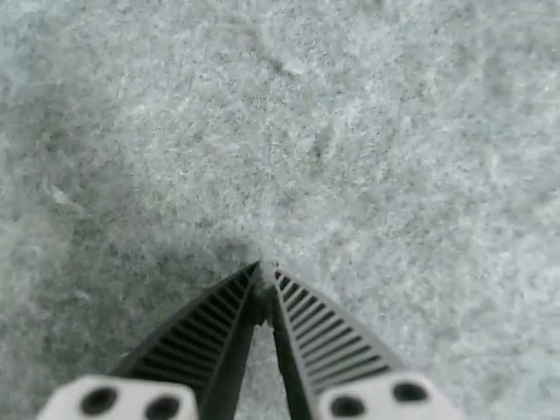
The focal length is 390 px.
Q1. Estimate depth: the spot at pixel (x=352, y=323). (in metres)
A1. 0.094 m.

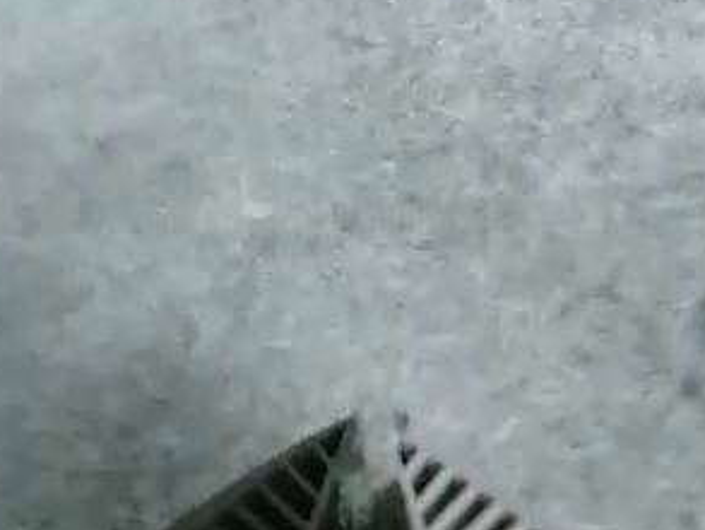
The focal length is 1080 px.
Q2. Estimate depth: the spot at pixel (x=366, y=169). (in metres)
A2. 0.260 m.

